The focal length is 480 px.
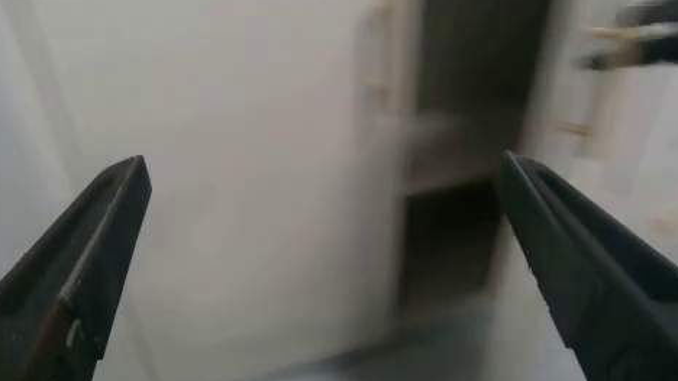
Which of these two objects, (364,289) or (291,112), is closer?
(291,112)

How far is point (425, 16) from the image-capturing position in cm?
53.2

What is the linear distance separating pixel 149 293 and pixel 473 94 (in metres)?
0.491

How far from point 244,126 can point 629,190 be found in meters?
0.695

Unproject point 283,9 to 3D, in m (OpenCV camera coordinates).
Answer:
(-0.055, -0.178, 0.456)

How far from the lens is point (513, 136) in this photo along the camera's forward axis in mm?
708

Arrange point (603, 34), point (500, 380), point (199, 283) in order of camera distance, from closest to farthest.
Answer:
point (603, 34)
point (199, 283)
point (500, 380)

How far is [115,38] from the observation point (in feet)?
1.330

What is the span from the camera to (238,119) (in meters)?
0.500

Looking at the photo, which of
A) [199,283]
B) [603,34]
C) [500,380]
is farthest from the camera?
[500,380]

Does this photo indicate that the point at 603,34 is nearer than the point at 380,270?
Yes

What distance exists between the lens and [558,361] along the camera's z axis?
36.05 inches

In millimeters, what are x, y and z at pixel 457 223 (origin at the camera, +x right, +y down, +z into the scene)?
(187, 53, 773)

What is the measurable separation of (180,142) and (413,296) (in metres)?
0.531

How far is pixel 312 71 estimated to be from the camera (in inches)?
19.91

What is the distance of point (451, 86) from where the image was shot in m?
0.606

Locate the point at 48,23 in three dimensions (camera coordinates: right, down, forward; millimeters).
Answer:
(-250, -144, 378)

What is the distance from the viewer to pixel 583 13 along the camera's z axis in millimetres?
419

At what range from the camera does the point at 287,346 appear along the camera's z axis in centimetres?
77.2

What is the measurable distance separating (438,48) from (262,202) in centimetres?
27.7

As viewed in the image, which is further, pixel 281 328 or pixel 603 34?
pixel 281 328

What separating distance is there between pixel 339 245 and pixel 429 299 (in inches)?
11.38

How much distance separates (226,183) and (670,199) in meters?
0.836
